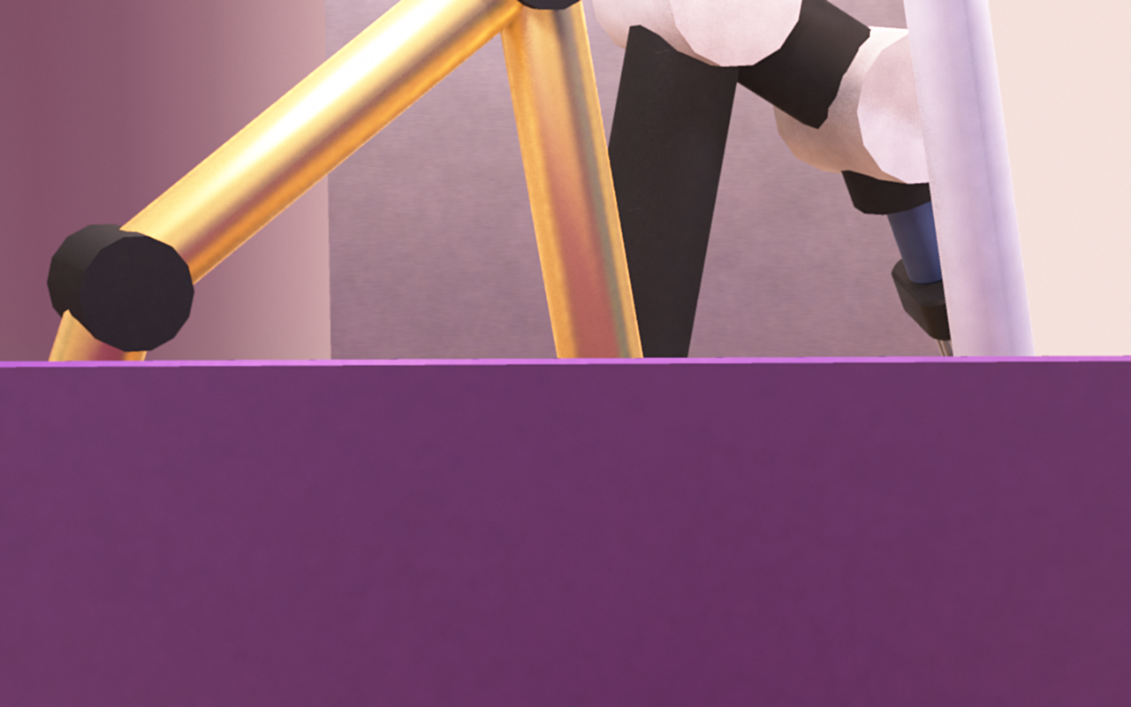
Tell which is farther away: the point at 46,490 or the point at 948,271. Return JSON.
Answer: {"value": "point at 948,271"}
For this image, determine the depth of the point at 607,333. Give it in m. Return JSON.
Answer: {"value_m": 2.25}
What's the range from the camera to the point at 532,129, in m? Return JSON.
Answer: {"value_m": 2.22}
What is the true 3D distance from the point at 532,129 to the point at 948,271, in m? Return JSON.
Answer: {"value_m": 0.32}
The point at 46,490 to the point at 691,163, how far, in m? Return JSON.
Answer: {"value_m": 0.75}
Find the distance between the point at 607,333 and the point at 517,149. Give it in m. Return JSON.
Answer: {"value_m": 1.30}
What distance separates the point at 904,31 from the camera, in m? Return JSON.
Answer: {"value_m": 2.53}
